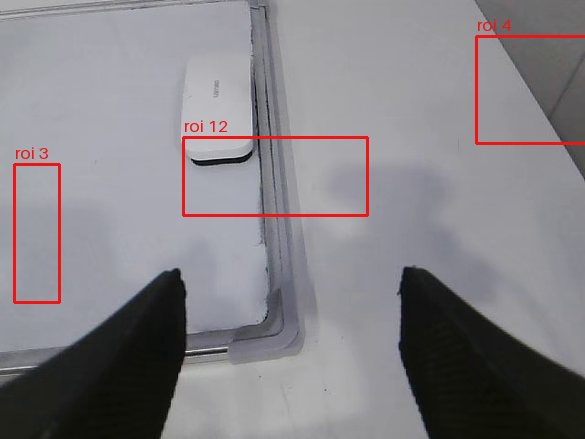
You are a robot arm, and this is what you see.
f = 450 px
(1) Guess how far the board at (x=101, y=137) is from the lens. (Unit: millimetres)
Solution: 419 mm
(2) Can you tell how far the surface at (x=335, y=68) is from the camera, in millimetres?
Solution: 473 mm
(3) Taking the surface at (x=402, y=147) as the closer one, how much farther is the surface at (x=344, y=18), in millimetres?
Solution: 118 mm
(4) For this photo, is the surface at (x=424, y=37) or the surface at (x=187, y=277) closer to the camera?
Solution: the surface at (x=187, y=277)
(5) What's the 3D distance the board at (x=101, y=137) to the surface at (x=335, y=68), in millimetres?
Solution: 243 mm
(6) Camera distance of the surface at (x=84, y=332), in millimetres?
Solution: 310 mm
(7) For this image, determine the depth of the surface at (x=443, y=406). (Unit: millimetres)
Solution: 90 mm
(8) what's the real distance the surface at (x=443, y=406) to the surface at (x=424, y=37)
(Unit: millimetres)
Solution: 478 mm
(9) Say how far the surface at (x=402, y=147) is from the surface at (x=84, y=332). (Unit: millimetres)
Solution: 294 mm
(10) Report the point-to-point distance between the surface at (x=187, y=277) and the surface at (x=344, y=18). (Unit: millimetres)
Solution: 357 mm
